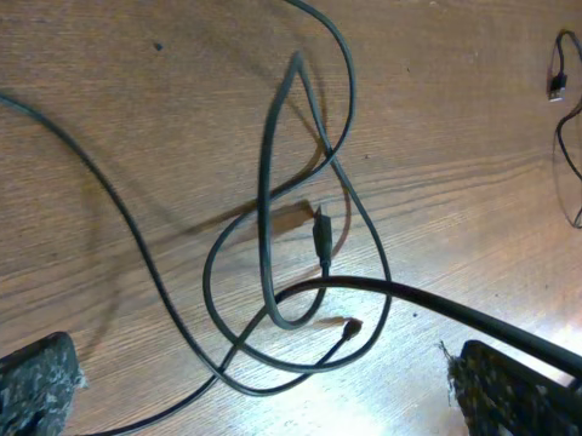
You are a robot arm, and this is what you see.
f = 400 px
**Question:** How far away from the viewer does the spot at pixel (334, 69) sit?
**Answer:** 28 centimetres, roughly.

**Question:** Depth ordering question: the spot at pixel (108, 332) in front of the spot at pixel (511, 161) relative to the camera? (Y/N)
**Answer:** Y.

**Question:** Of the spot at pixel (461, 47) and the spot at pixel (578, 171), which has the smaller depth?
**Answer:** Going with the spot at pixel (461, 47).

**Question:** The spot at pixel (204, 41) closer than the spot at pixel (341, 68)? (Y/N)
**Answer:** Y.

